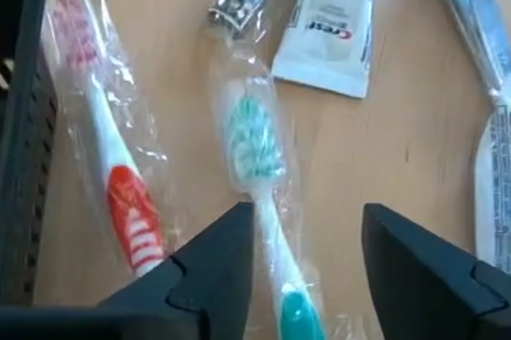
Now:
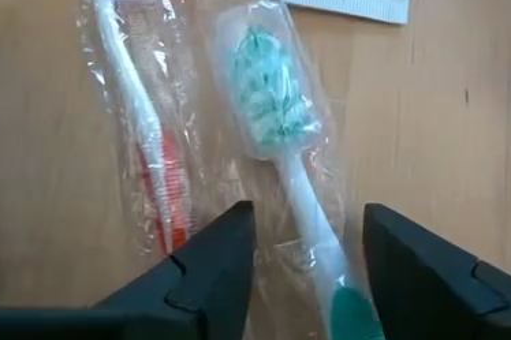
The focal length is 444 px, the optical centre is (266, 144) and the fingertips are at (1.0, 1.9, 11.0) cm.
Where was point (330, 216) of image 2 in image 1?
[289, 240]
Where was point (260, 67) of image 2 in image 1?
[248, 124]
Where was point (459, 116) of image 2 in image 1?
[400, 172]
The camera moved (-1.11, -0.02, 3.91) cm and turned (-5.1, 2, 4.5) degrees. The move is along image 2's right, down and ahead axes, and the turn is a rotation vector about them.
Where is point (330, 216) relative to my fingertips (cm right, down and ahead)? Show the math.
In image 1: (289, 240)
Lens distortion: small
With the camera's turn undone = (289, 240) rotated by (5.1, -2, -4.5) degrees = (279, 198)
Parallax in x = 279 - 330 = -51 px
Pixels from centre = 279 - 266 = 13 px
Depth = (focal length × move right - pixels from centre × move ahead) / parallax = (444 × (-1.11) - 13 × 3.91) / (-51) = (-492.84 - 50.83) / (-51) = -543.67 / (-51) = 10.7 cm
Right of the camera = (x - centre x) × depth / focal length = (330 - 266) × 10.7 / 444 = 1.5 cm
Down from the camera = (y - centre y) × depth / focal length = (216 - 144) × 10.7 / 444 = 1.7 cm
Offset = (right, down, depth) - fingertips = (1.5, 1.7, 10.7) - (1.0, 1.9, 11.0) = (0.5, -0.2, -0.3) cm
Between the fingers? yes
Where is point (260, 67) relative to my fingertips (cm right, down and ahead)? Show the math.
In image 1: (248, 124)
Lens distortion: small
With the camera's turn undone = (248, 124) rotated by (5.1, -2, -4.5) degrees = (229, 86)
Parallax in x = 229 - 260 = -31 px
Pixels from centre = 229 - 266 = -37 px
Depth = (focal length × move right - pixels from centre × move ahead) / parallax = (444 × (-1.11) - (-37) × 3.91) / (-31) = (-492.84 - (-144.67)) / (-31) = -348.17 / (-31) = 11.2 cm
Right of the camera = (x - centre x) × depth / focal length = (260 - 266) × 11.2 / 444 = -0.2 cm
Down from the camera = (y - centre y) × depth / focal length = (67 - 144) × 11.2 / 444 = -1.9 cm
Offset = (right, down, depth) - fingertips = (-0.2, -1.9, 11.2) - (1.0, 1.9, 11.0) = (-1.2, -3.8, 0.2) cm
Between the fingers? no
